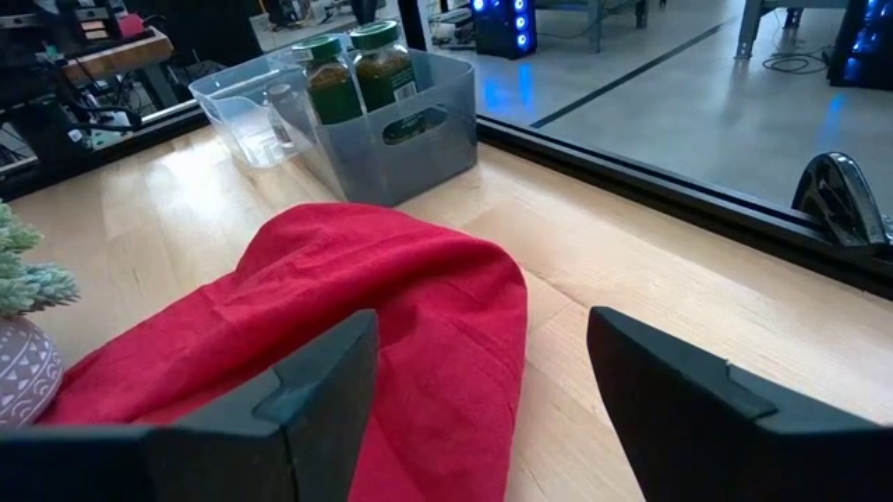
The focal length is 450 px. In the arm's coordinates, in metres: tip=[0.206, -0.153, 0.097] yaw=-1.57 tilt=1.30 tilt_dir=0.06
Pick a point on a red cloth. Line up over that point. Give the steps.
Red cloth: pixel (456, 274)
Going straight down, the gripper lands: below the picture
Gap right in the picture ≈ -0.016 m
Gap up in the picture ≈ 0.092 m
Picture right, in the arm's axes = (cos(yaw), sin(yaw)) = (cos(-1.57), sin(-1.57)) = (0.001, -1.000)
Picture up, in the arm's axes = (-sin(yaw), cos(yaw)) = (1.000, 0.001)
Move = gap right × picture right + gap up × picture up = -0.016 × (0.001, -1.000) + 0.092 × (1.000, 0.001) = (0.092, 0.016) m
Target = tip + move = (0.206, -0.153) + (0.092, 0.016) = (0.298, -0.137) m
Length of the move = √(0.092² + 0.016²) = 0.093 m
Lined up already (within 0.02 m)? 0.093 ≥ 0.02, so no
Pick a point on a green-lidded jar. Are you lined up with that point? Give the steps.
Green-lidded jar: pixel (317, 50)
Going straight down, the gripper lands: below the picture
Gap right in the picture ≈ -0.131 m
Gap up in the picture ≈ 0.366 m
Picture right, in the arm's axes = (cos(yaw), sin(yaw)) = (cos(-1.57), sin(-1.57)) = (0.001, -1.000)
Picture up, in the arm's axes = (-sin(yaw), cos(yaw)) = (1.000, 0.001)
Move = gap right × picture right + gap up × picture up = -0.131 × (0.001, -1.000) + 0.366 × (1.000, 0.001) = (0.366, 0.131) m
Target = tip + move = (0.206, -0.153) + (0.366, 0.131) = (0.572, -0.022) m
Length of the move = √(0.366² + 0.131²) = 0.389 m
Lined up (within 0.02 m)? 0.389 ≥ 0.02, so no
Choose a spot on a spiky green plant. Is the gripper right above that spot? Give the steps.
Spiky green plant: pixel (38, 286)
Going straight down, the gripper lands: below the picture
Gap right in the picture ≈ -0.242 m
Gap up in the picture ≈ 0.105 m
Picture right, in the arm's axes = (cos(yaw), sin(yaw)) = (cos(-1.57), sin(-1.57)) = (0.001, -1.000)
Picture up, in the arm's axes = (-sin(yaw), cos(yaw)) = (1.000, 0.001)
Move = gap right × picture right + gap up × picture up = -0.242 × (0.001, -1.000) + 0.105 × (1.000, 0.001) = (0.105, 0.242) m
Target = tip + move = (0.206, -0.153) + (0.105, 0.242) = (0.311, 0.089) m
Length of the move = √(0.105² + 0.242²) = 0.264 m
Lined up (within 0.02 m)? 0.264 ≥ 0.02, so no
